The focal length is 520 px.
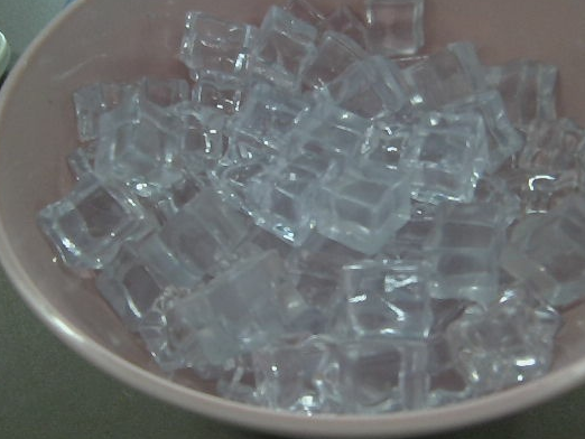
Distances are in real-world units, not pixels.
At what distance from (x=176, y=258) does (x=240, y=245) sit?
2.1 cm

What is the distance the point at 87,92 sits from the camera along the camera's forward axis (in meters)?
0.181

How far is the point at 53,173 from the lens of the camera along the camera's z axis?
0.167m

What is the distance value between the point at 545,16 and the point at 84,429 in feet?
0.746

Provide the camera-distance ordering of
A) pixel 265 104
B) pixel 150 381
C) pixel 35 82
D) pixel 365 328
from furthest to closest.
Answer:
1. pixel 265 104
2. pixel 35 82
3. pixel 365 328
4. pixel 150 381

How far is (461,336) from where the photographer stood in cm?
14.0

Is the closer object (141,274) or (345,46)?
(141,274)

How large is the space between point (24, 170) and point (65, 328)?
0.066 metres

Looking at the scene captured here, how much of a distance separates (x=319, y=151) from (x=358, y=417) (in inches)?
4.34

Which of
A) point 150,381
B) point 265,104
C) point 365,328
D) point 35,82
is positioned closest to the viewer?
point 150,381

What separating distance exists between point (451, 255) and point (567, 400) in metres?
0.075

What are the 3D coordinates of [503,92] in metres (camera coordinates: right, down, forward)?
(0.079, -0.048, 0.197)

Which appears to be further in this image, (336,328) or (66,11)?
(66,11)

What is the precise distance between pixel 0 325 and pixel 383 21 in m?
0.209

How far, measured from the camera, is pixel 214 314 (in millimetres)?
146

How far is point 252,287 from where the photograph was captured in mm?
148

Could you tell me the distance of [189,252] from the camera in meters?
0.162

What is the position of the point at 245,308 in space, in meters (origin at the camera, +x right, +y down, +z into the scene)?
(-0.013, 0.025, 0.147)

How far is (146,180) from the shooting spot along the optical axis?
171 millimetres

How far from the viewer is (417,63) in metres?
0.221

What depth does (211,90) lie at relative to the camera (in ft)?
0.660

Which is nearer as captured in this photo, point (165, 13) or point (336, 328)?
point (336, 328)

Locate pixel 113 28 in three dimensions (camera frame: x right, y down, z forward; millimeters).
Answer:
(-67, -72, 193)
